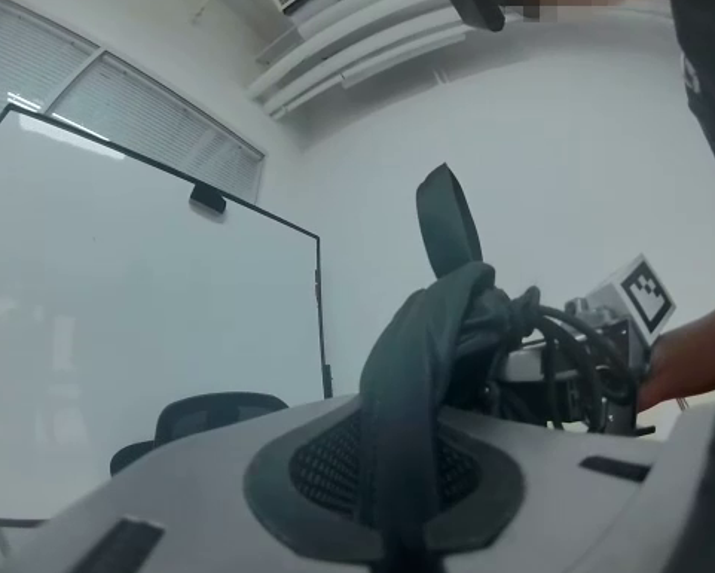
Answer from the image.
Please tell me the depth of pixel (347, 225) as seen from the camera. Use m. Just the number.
1.159
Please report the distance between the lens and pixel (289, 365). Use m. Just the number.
0.769
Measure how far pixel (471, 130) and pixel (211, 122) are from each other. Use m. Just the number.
1.351
